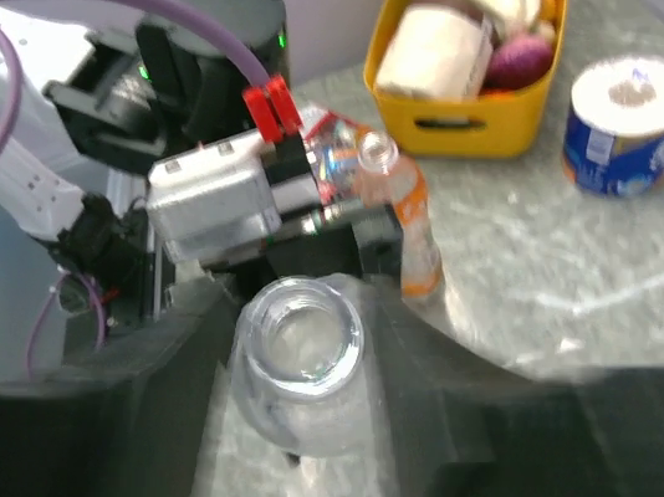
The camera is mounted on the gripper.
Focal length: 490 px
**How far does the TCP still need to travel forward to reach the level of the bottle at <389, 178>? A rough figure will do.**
191 millimeters.

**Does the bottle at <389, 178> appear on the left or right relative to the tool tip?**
Right.

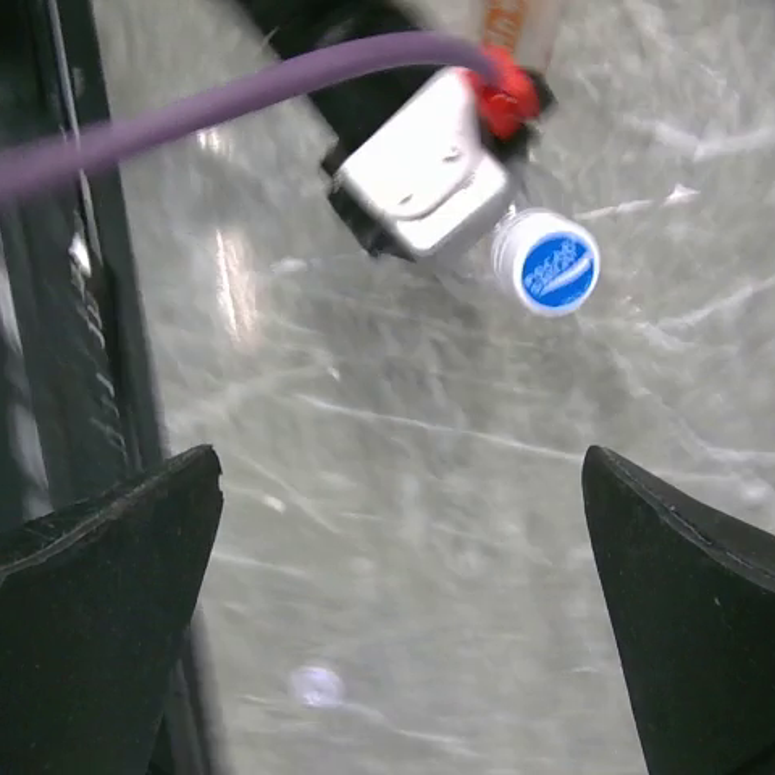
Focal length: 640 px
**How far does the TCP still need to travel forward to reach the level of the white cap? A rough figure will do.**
78 millimeters.

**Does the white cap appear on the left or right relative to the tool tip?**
Right.

